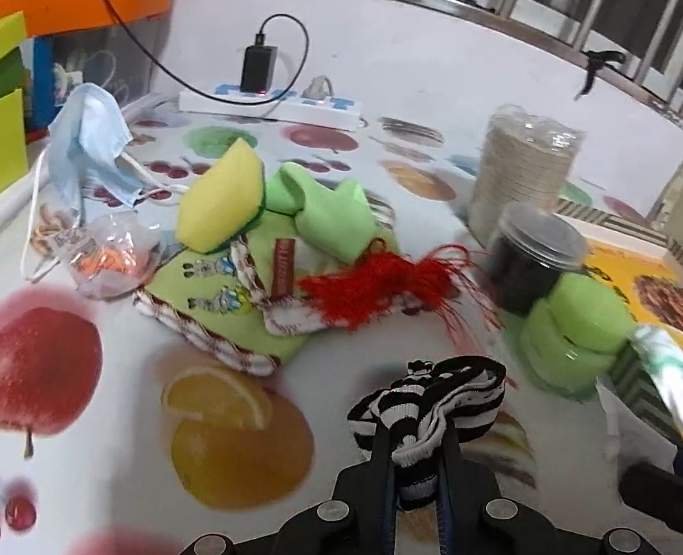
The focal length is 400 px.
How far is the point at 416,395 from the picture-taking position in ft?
0.368

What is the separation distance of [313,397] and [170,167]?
0.274 m

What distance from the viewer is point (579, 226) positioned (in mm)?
391

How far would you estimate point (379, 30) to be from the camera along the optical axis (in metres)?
0.534

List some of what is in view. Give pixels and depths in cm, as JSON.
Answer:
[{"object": "green container", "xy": [580, 335], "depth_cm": 18.4}, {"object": "worktop", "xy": [88, 504], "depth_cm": 12.3}, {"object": "red tassel", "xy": [373, 290], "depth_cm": 22.4}, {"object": "dark jar", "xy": [531, 258], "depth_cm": 23.9}, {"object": "yellow sponge", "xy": [217, 199], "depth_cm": 22.2}, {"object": "light green cloth", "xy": [334, 212], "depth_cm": 22.4}]

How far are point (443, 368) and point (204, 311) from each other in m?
0.134

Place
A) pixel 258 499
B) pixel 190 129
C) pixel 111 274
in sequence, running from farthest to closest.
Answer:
1. pixel 190 129
2. pixel 111 274
3. pixel 258 499

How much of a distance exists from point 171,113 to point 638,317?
1.967 feet

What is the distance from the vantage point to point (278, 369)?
19.7 centimetres

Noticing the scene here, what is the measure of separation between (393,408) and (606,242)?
16.38 inches

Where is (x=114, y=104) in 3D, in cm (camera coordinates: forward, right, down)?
(24.7, -17.6, -13.4)

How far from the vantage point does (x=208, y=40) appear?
54.7cm

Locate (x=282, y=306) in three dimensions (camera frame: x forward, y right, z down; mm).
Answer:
(208, -31, 15)

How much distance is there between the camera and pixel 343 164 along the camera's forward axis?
16.19 inches

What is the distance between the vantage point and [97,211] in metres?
0.269

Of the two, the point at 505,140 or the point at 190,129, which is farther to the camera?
the point at 190,129

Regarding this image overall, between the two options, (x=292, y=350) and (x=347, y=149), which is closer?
(x=292, y=350)

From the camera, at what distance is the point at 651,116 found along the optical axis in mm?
540
